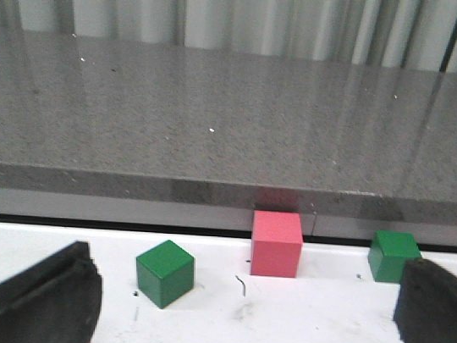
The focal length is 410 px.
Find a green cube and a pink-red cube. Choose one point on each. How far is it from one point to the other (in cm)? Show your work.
Green cube: pixel (165, 268), depth ≈ 45.5 cm
Pink-red cube: pixel (278, 239), depth ≈ 49.6 cm
Gap in the image plane ≈ 12.8 cm
Depth gap = 49.6 - 45.5 = 4.1 cm
Total distance = √(gap in the image plane² + depth gap²) = √(12.8² + 4.1²) = 13.4 cm
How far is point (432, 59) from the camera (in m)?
1.085
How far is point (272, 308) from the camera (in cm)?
48.5
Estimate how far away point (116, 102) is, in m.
0.713
